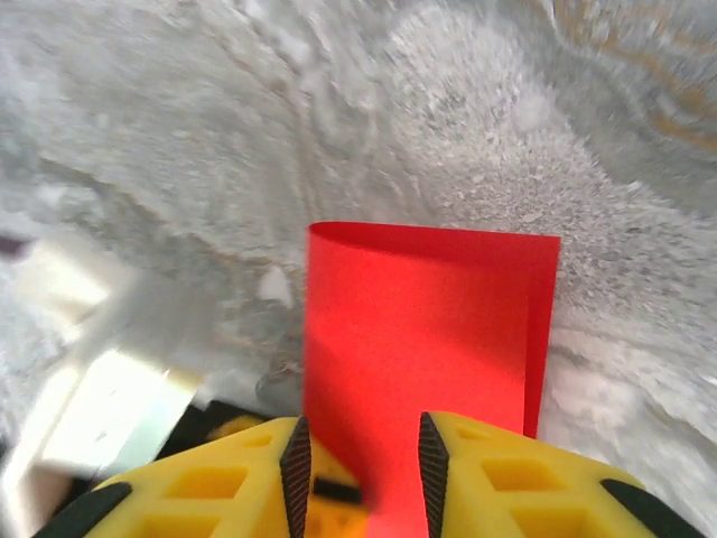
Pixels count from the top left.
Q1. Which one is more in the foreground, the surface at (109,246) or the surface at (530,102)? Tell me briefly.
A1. Should be the surface at (530,102).

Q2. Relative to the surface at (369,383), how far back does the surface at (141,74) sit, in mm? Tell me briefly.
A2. My estimate is 108 mm.

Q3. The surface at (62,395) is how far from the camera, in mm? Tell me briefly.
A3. Estimated at 100 mm.

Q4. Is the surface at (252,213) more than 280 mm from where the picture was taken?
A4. no

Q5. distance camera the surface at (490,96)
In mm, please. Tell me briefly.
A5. That's 150 mm.

